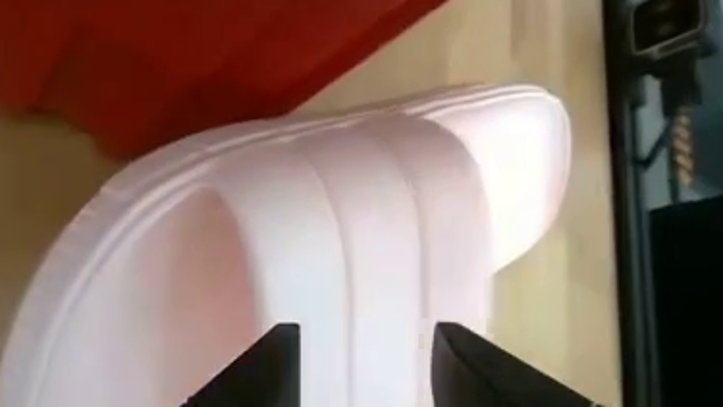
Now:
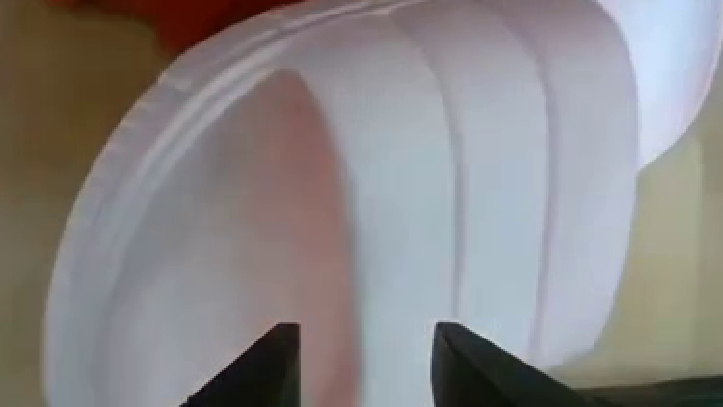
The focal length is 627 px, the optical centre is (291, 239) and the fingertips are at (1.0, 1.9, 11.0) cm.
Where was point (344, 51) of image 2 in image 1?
[254, 172]
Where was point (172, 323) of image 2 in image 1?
[104, 396]
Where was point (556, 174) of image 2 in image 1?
[424, 273]
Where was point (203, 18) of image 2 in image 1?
[137, 134]
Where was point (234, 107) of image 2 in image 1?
[165, 217]
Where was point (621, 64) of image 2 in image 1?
[477, 186]
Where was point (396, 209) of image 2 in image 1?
[296, 300]
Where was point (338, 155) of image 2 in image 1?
[250, 260]
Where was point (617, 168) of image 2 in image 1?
[474, 273]
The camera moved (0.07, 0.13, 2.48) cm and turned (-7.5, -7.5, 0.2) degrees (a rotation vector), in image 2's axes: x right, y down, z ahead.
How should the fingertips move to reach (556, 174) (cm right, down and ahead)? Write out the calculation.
Same point in image 1: (424, 273)
Lens distortion: small
Without the rotation = (424, 273) rotated by (7.5, 7.5, -0.2) degrees = (513, 190)
Parallax in x = 513 − 556 = -43 px
Pixels from centre = 513 − 291 = 222 px
Depth = (focal length × move right − pixels from centre × move ahead) ÷ parallax = (627 × 0.07 − 222 × 2.48) ÷ (-43) = (43.89 − 550.56) ÷ (-43) = -506.67 ÷ (-43) = 11.8 cm
Right of the camera = (x − centre x) × depth ÷ focal length = (556 − 291) × 11.8 ÷ 627 = 5.0 cm
Down from the camera = (y − centre y) × depth ÷ focal length = (174 − 239) × 11.8 ÷ 627 = -1.2 cm
From the fingertips = (right, down, depth) − fingertips = (5.0, -1.2, 11.8) − (1.0, 1.9, 11.0) = (4.0, -3.1, 0.8) cm
Between the fingers? no
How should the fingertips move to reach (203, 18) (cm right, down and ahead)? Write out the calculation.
Same point in image 1: (137, 134)
Lens distortion: small
Without the rotation = (137, 134) rotated by (7.5, 7.5, -0.2) degrees = (218, 51)
Parallax in y = 51 − 18 = 33 px
Pixels from centre = 51 − 239 = -188 px
Depth = (focal length × move down − pixels from centre × move ahead) ÷ parallax = (627 × 0.13 − (-188) × 2.48) ÷ 33 = (81.51 − (-466.24)) ÷ 33 = 547.75 ÷ 33 = 16.6 cm
Right of the camera = (x − centre x) × depth ÷ focal length = (203 − 291) × 16.6 ÷ 627 = -2.3 cm
Down from the camera = (y − centre y) × depth ÷ focal length = (18 − 239) × 16.6 ÷ 627 = -5.9 cm
From the fingertips = (right, down, depth) − fingertips = (-2.3, -5.9, 16.6) − (1.0, 1.9, 11.0) = (-3.3, -7.8, 5.6) cm
Between the fingers? no
